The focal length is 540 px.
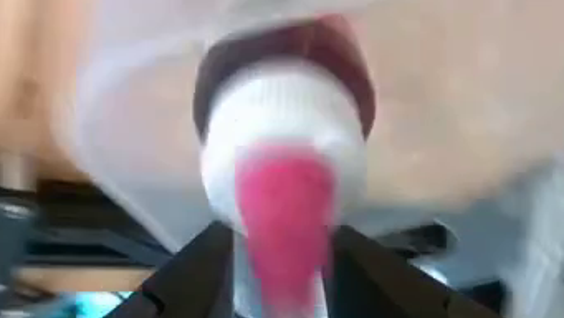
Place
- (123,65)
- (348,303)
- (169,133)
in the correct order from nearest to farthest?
1. (348,303)
2. (123,65)
3. (169,133)

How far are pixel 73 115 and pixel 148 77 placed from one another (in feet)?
0.12

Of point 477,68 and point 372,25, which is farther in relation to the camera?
point 477,68

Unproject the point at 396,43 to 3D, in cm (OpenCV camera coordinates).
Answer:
(4.5, -4.5, 21.5)

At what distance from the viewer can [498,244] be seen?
1.282 ft

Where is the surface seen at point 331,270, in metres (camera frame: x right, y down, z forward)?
(0.009, 0.020, 0.098)

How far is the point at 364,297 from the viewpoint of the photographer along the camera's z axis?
84 millimetres

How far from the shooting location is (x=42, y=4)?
161 millimetres

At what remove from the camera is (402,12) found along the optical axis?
20.0 centimetres

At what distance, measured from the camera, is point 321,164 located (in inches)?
3.76

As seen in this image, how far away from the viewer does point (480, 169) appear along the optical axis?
1.099 ft

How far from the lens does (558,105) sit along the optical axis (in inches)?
11.13

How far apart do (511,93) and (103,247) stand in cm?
22.2

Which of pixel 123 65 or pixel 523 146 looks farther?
pixel 523 146

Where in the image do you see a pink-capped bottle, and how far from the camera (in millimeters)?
[283,169], 94 millimeters

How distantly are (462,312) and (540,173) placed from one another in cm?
32.1

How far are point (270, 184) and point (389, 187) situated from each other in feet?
0.81

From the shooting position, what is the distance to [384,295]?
0.08 meters
